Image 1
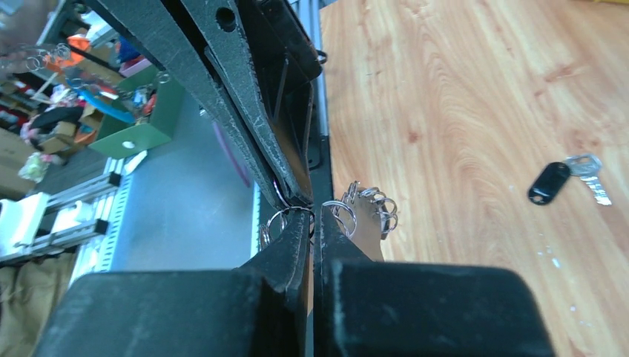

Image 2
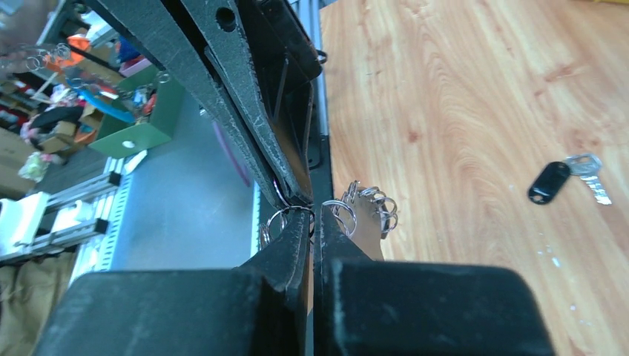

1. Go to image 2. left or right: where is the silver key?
Right
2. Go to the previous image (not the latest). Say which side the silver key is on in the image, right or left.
Right
